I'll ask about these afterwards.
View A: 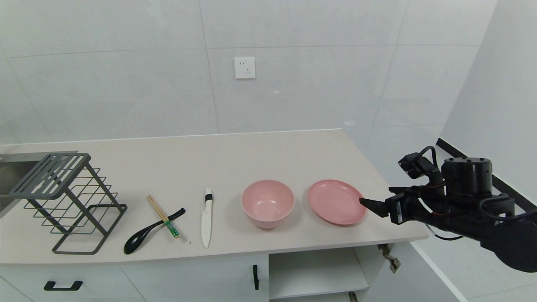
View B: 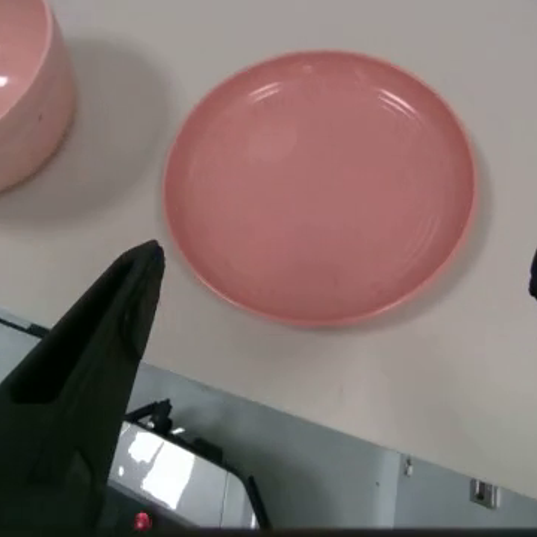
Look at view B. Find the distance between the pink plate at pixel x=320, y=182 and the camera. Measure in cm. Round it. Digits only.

29

